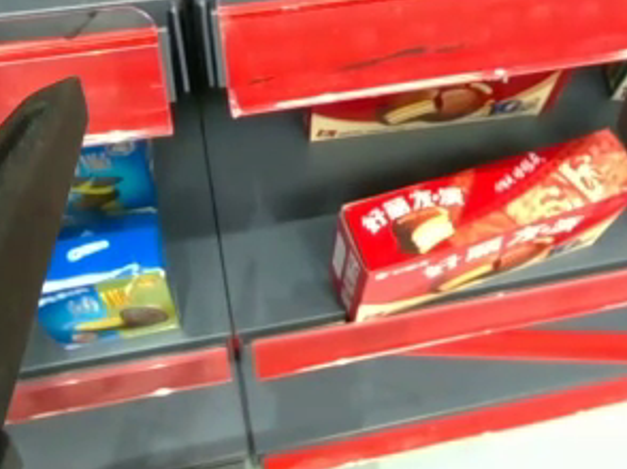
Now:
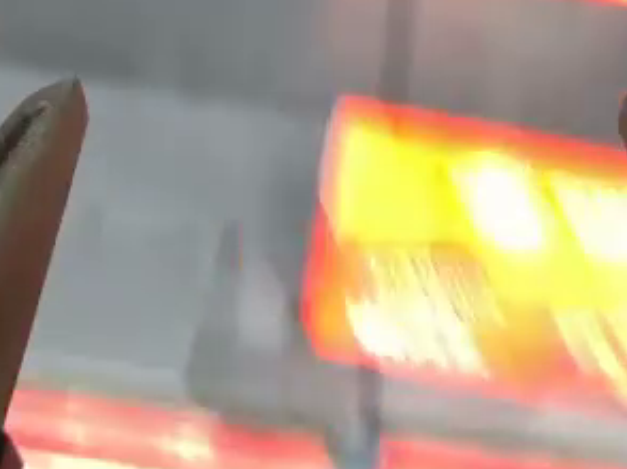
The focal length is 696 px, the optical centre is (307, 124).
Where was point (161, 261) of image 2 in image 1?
out of view
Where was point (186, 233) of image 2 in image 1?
out of view
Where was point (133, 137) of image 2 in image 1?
out of view
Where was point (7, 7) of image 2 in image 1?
out of view
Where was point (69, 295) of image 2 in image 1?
out of view
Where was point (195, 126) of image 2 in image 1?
out of view
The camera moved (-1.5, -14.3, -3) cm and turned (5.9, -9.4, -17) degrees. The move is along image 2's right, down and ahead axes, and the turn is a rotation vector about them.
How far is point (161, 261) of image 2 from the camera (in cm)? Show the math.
In image 1: out of view, so can't triangulate
Depth by eye ≈ 31.0 cm
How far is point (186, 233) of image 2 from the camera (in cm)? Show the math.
In image 1: out of view, so can't triangulate
Depth by eye ≈ 31.8 cm
